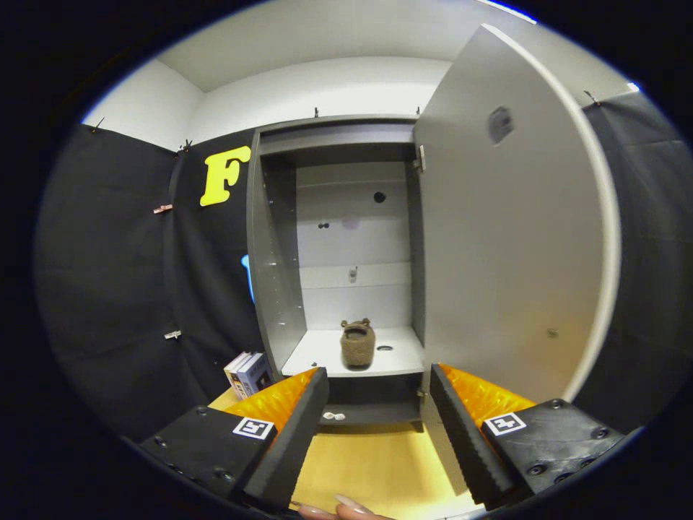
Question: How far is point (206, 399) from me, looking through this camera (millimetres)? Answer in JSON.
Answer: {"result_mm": 793}

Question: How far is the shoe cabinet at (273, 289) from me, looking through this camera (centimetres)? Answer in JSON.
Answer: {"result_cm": 52.1}

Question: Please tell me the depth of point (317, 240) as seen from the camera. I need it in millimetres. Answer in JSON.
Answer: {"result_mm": 736}

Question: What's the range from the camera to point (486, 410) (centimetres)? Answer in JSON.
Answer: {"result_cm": 6.9}

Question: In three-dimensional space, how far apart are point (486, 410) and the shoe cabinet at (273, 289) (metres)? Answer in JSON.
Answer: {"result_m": 0.506}

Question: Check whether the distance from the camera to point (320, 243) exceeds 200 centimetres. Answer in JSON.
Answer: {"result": false}

